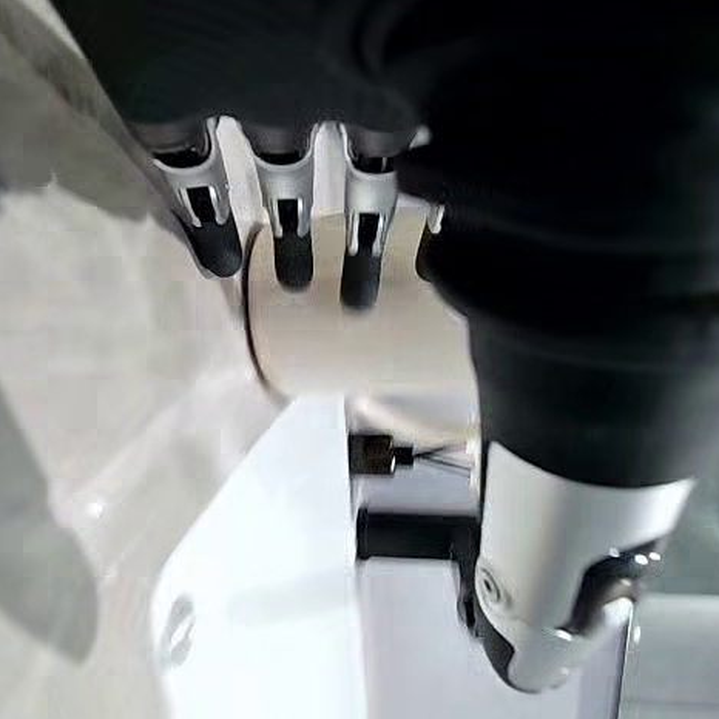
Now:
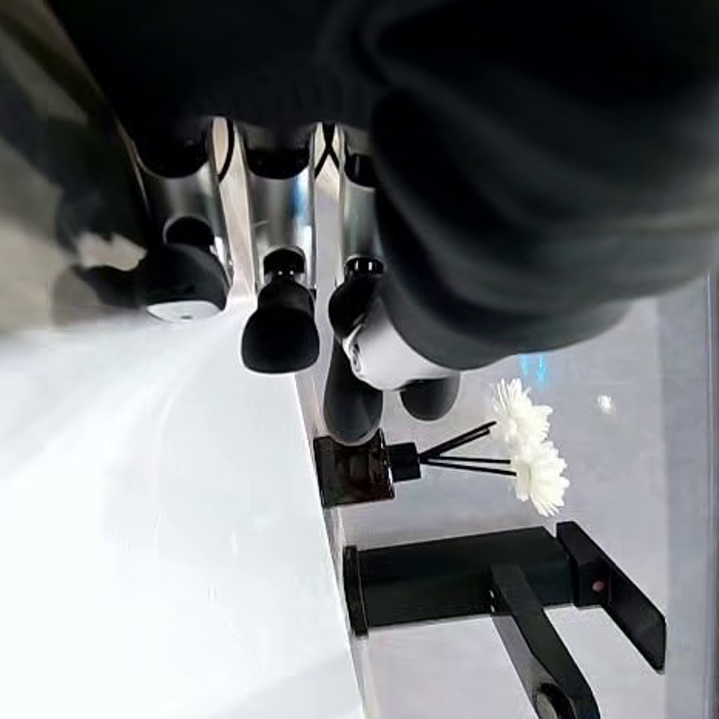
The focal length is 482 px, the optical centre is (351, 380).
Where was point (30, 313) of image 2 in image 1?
[272, 384]
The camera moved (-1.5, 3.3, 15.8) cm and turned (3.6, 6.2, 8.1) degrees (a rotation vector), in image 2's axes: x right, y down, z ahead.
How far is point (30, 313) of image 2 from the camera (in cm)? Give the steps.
In image 1: (272, 384)
Lens distortion: small
Without the rotation = (272, 384) rotated by (-3.6, -6.2, -8.1) degrees = (221, 430)
Parallax in x = 221 - 30 = 191 px
Pixels from centre = 221 - 351 = -130 px
Depth = (focal length × move right - pixels from centre × move ahead) / parallax = (482 × (-1.5) - (-130) × 15.8) / 191 = (-723 - (-2054)) / 191 = 1331 / 191 = 7.0 cm
